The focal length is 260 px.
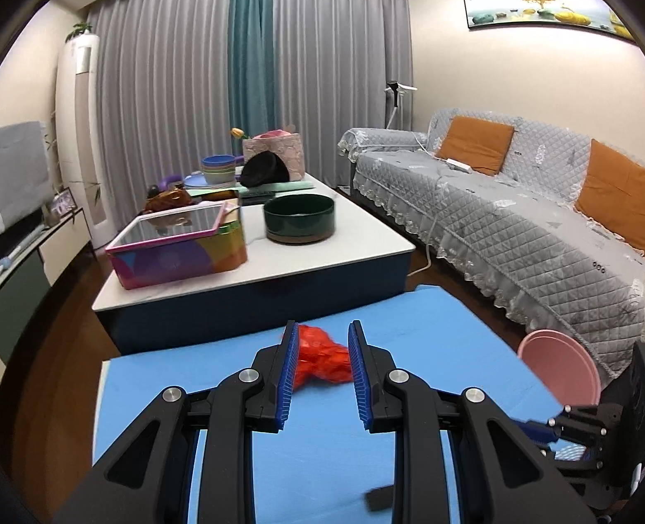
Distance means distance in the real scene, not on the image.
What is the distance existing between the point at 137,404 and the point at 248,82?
211.8 centimetres

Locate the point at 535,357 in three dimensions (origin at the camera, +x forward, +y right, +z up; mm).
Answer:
(412, 502, -226)

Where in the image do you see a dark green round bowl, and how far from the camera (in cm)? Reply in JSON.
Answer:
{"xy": [300, 218], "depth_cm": 44.0}

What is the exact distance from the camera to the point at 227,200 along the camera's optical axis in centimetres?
49.0

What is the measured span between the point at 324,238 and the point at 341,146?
1.532 meters

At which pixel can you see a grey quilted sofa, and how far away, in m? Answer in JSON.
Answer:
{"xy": [511, 226], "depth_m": 0.687}

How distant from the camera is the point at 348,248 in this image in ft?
1.481

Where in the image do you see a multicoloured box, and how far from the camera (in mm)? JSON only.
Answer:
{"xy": [180, 251], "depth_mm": 345}

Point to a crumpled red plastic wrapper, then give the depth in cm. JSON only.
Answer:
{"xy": [324, 361], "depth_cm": 30.1}

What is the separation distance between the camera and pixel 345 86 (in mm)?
1882

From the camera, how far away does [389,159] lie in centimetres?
140.9

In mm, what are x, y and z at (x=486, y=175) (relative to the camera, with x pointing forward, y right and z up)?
(1196, 952, 508)

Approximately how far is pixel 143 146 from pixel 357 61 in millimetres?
2000

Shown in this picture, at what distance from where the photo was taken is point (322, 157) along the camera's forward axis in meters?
2.155

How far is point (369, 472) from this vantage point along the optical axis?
21.2cm

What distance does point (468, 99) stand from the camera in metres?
1.417

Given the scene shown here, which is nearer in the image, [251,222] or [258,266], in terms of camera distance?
[258,266]

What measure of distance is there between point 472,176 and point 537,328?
835 millimetres

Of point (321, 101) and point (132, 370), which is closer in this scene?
point (132, 370)

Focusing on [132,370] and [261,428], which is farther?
[132,370]

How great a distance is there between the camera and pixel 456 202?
3.020 ft
